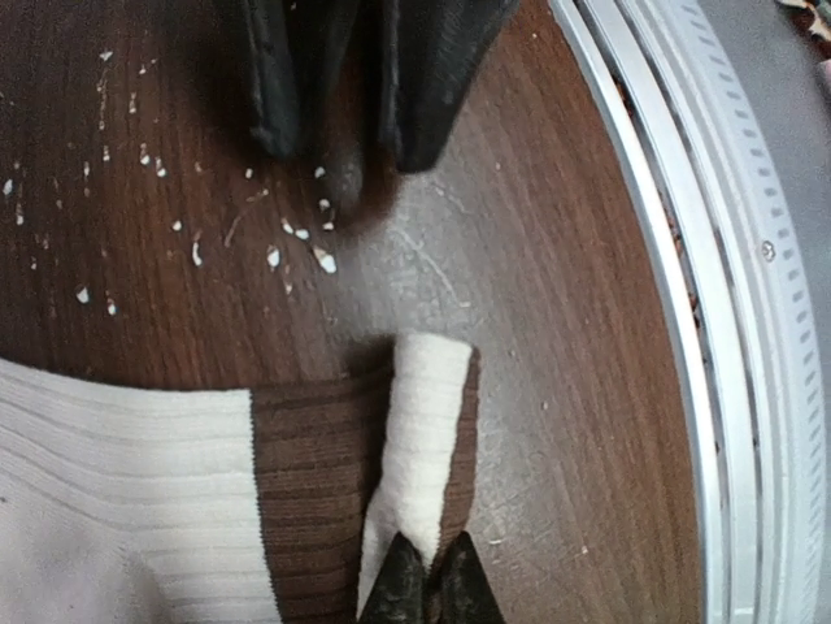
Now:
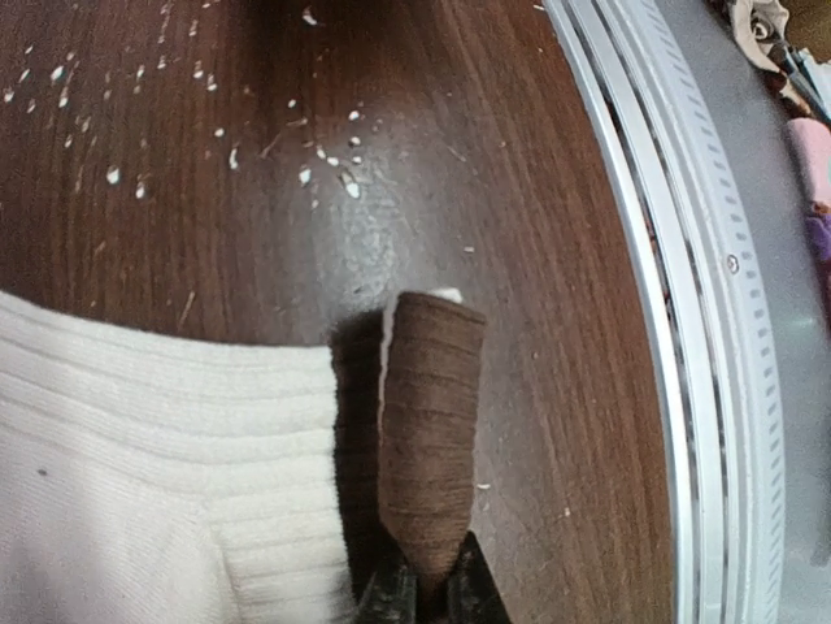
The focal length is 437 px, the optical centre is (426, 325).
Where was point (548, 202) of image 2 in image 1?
[554, 226]
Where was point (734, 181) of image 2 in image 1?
[767, 149]
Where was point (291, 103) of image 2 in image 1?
[248, 173]
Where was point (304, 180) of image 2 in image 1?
[274, 263]
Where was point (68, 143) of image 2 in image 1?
[33, 266]
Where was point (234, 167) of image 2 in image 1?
[198, 263]
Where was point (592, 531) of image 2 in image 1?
[612, 561]
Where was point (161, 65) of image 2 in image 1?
[106, 157]
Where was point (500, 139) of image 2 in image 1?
[493, 161]
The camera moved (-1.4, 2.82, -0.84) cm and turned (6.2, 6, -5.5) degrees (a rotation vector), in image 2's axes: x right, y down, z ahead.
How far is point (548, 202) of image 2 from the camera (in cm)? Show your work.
In image 1: (554, 226)
Lens distortion: small
Corrected for the turn = (554, 226) rotated by (-6.2, -6, 5.5) degrees = (510, 286)
Shift in y = 286 - 202 = 84 px
Pixels from centre = 286 - 325 = -39 px
Depth = (focal length * move down - pixels from centre * move ahead) / shift = (437 * 2.82 - (-39) * (-0.84)) / 84 = (1232.34 - 32.76) / 84 = 1199.58 / 84 = 14.3 cm
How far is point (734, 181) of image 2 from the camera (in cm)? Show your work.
In image 1: (767, 149)
Lens distortion: too large to triangulate
Depth: about 21.2 cm
